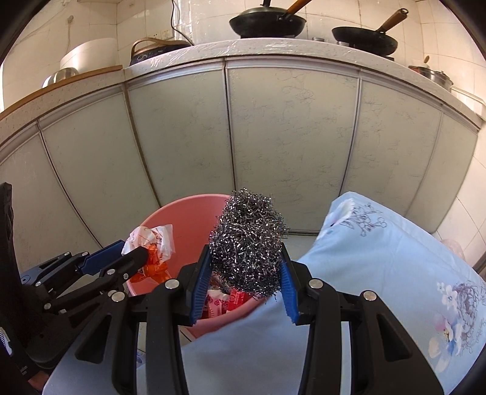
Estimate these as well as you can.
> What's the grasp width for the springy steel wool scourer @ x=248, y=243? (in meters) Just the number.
0.045
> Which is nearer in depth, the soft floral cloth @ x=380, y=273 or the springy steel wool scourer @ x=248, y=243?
springy steel wool scourer
